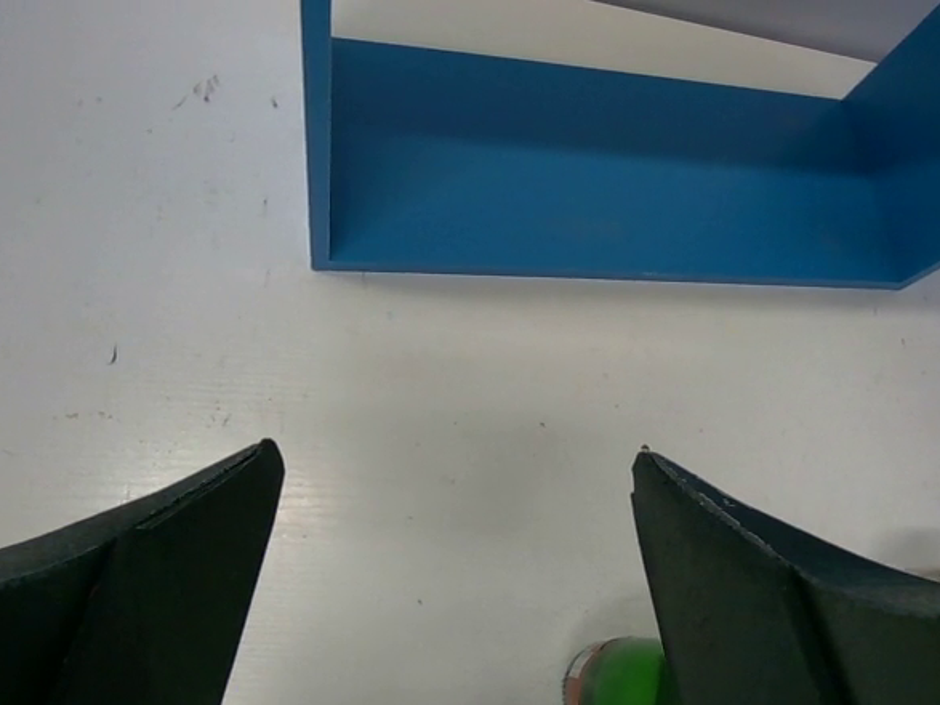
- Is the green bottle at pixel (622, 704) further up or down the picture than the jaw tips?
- In the picture, the green bottle at pixel (622, 704) appears further down.
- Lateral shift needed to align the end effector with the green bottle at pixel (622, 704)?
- Maybe 3.0 inches to the right.
